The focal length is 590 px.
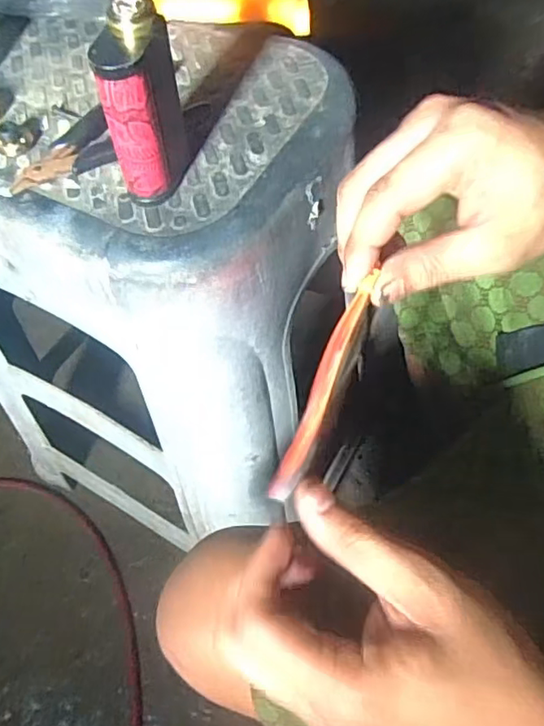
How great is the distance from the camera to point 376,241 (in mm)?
264

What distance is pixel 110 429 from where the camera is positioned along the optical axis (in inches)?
22.03

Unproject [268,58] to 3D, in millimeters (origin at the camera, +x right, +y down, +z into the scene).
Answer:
(-4, -211, 411)

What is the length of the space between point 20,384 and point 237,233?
37.7 centimetres

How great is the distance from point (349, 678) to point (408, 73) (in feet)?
4.994

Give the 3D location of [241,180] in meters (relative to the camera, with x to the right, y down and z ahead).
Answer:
(-0.019, -0.108, 0.349)

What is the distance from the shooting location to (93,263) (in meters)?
0.333

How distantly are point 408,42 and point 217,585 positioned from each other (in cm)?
148.6

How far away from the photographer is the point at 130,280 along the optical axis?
0.329 metres

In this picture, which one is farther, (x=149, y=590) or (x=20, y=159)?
(x=149, y=590)

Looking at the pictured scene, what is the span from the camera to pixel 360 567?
235 mm

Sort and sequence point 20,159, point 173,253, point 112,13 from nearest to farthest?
point 112,13 < point 173,253 < point 20,159

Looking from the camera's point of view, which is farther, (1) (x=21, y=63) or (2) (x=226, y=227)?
(1) (x=21, y=63)

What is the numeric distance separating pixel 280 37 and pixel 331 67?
0.156 feet

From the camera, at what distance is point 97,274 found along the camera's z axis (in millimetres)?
339

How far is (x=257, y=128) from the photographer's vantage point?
373 mm

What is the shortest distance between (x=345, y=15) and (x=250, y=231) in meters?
1.347

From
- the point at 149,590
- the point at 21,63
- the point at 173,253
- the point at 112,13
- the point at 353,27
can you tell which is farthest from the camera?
the point at 353,27

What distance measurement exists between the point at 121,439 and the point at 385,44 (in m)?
1.285

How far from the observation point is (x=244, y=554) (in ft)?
1.115

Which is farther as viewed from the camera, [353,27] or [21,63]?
[353,27]

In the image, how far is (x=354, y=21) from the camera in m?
1.453

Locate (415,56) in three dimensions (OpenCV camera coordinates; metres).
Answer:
(0.342, -0.741, 1.461)
